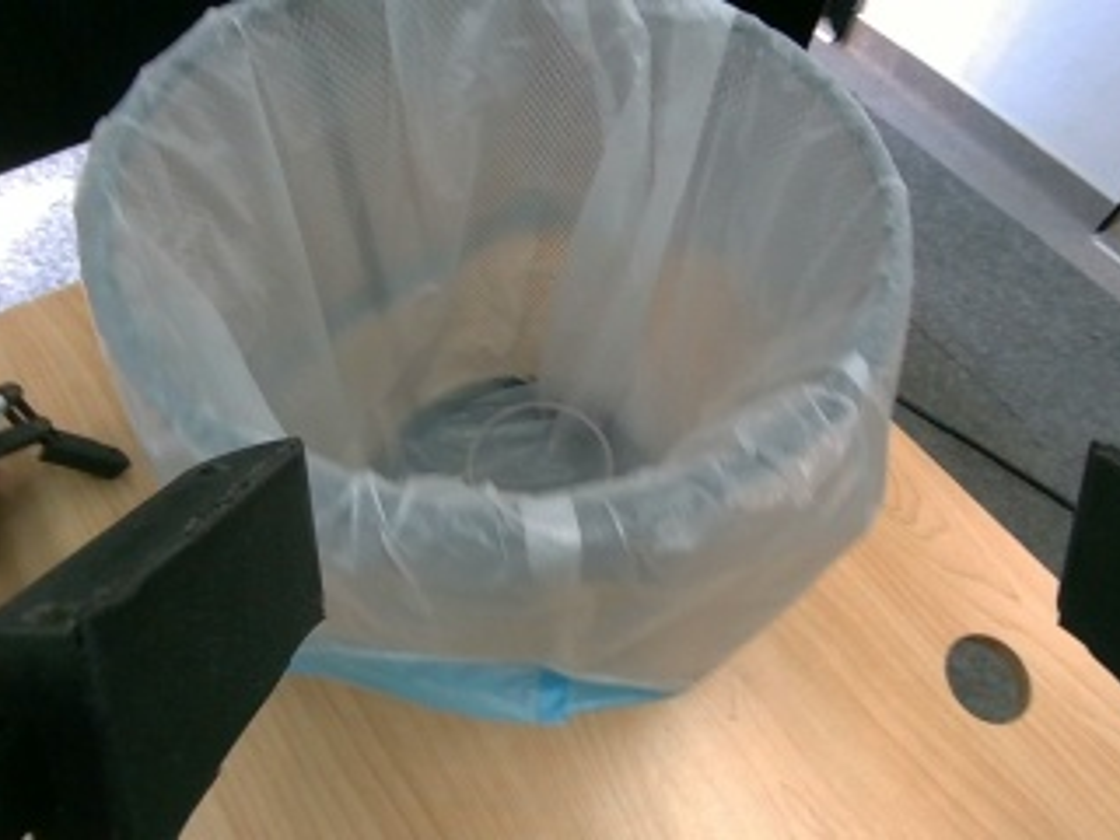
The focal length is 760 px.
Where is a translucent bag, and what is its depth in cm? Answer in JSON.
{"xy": [491, 236], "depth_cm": 37.4}
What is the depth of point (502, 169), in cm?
34.0
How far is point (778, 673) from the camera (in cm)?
41.8
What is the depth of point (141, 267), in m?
0.20
